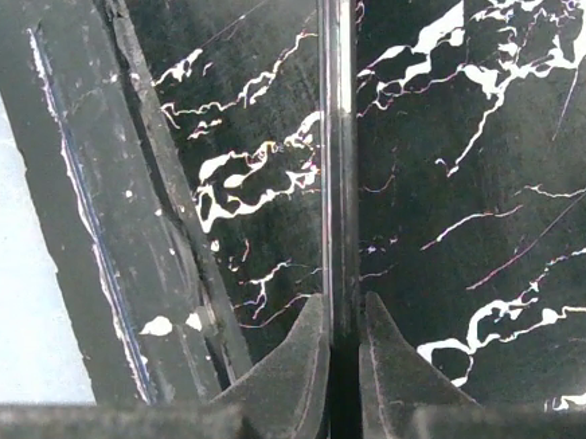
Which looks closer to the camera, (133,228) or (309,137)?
(309,137)

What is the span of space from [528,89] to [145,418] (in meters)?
0.253

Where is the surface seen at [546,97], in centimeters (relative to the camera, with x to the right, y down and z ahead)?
(11.1, -5.4, 24.6)

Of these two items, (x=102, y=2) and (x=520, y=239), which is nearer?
(x=520, y=239)

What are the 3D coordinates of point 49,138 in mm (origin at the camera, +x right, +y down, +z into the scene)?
(-175, -58, 444)

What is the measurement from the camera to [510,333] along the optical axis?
26.2 centimetres

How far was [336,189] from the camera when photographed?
104mm

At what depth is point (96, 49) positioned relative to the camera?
0.410 metres

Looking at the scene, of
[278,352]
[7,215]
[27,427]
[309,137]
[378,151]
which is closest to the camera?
[27,427]

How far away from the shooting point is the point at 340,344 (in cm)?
11.1

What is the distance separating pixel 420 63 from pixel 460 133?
0.131 ft

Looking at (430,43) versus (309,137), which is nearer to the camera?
(430,43)

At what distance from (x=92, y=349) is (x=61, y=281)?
57 mm

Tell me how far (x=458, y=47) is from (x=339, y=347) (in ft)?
0.659

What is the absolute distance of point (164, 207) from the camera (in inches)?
15.16

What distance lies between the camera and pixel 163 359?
398 millimetres

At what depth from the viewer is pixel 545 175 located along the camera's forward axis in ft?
0.815

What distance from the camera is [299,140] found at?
321mm

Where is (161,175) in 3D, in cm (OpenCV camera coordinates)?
(-8.2, -2.8, 38.4)

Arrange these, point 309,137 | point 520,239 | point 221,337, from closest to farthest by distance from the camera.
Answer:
1. point 520,239
2. point 309,137
3. point 221,337

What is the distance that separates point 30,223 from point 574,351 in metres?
0.395

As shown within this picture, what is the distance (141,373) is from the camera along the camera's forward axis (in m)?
0.408

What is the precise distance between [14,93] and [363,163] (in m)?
0.302
